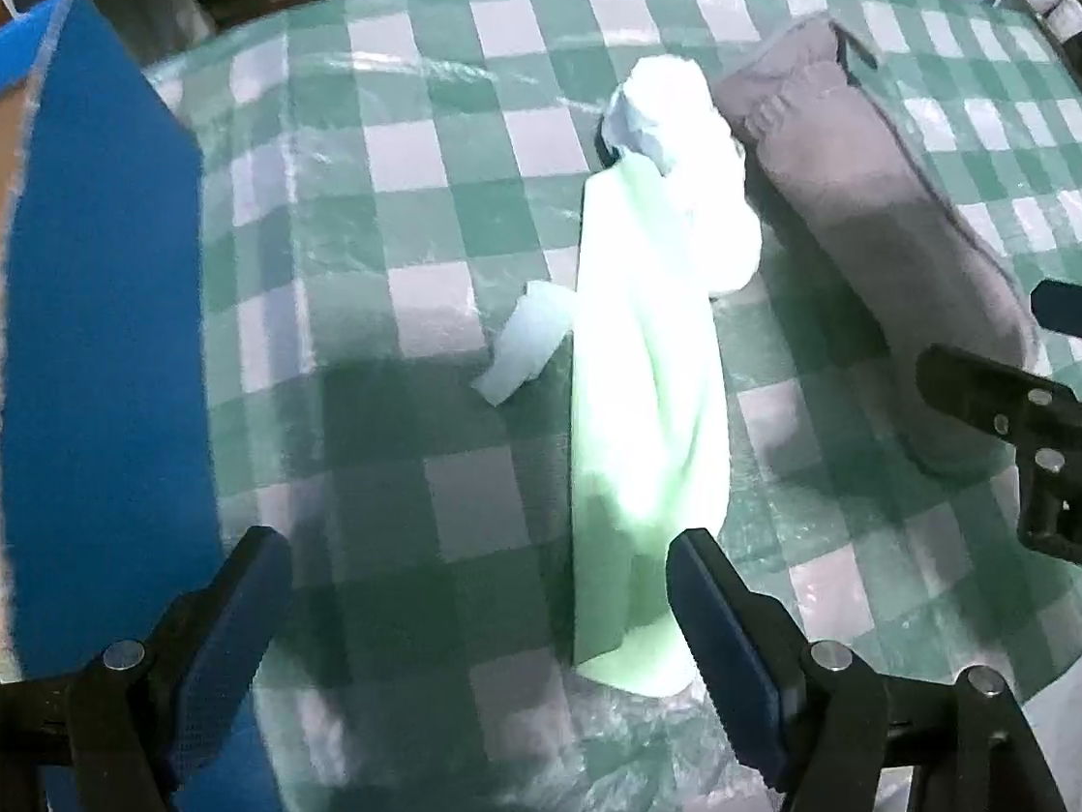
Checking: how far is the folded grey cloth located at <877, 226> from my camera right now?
0.187 m
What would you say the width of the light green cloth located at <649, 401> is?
0.052 m
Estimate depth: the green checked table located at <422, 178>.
0.225 m
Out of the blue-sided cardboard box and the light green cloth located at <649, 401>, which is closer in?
the blue-sided cardboard box
